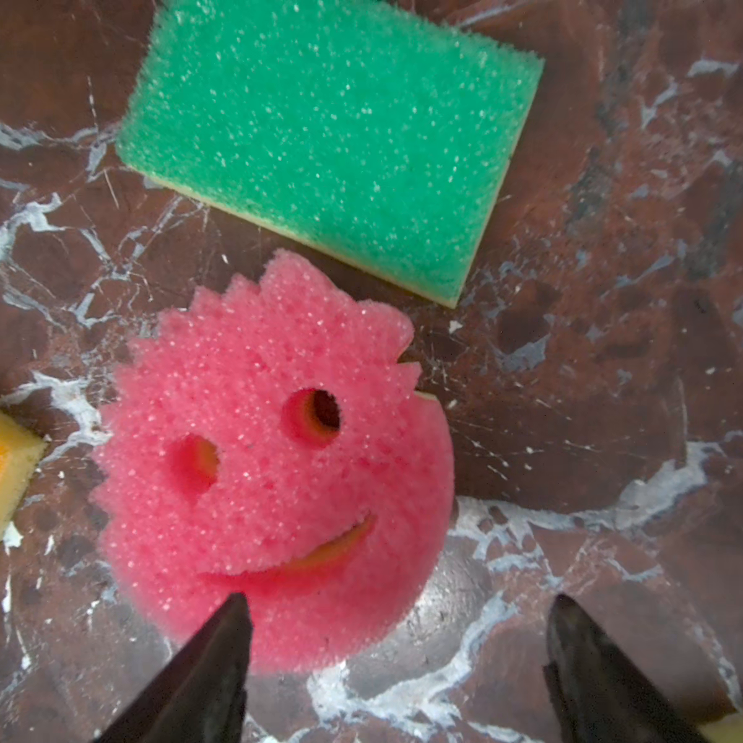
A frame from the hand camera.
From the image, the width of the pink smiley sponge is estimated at 10.1 cm.
